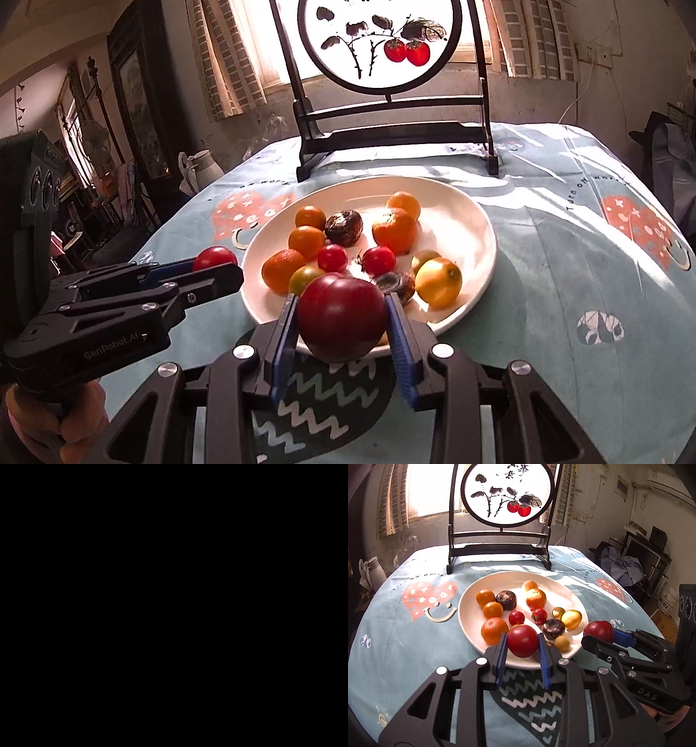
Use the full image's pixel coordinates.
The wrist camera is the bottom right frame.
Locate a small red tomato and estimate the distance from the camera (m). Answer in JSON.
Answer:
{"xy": [523, 641], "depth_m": 0.105}

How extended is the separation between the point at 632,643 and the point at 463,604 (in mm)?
280

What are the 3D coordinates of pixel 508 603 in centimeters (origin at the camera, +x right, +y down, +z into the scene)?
(-2.5, 0.2, 26.3)

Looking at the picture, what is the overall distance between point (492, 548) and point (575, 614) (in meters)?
0.356

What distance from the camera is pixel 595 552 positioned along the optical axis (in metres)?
1.104

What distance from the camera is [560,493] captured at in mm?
700

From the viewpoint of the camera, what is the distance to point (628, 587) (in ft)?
2.621

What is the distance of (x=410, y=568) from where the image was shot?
344 mm

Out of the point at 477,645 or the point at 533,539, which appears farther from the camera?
the point at 533,539

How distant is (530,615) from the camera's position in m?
0.273

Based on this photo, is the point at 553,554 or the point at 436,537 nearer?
the point at 553,554

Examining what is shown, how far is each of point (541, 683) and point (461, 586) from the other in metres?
0.282

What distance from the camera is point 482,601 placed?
0.253m

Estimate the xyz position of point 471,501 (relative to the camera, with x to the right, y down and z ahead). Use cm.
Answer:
(-16.4, -32.9, 32.4)

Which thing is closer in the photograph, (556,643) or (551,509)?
(556,643)

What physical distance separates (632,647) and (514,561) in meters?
0.434

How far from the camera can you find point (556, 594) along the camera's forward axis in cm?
33.2

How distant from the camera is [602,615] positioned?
301 mm
